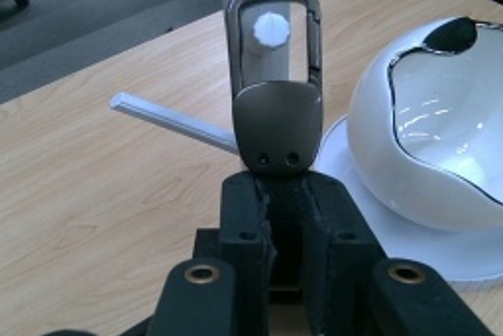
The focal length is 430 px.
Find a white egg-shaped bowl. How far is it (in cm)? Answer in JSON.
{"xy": [468, 109], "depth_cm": 30.3}
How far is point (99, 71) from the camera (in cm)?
43.1
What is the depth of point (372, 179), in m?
0.264
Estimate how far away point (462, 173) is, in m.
0.307
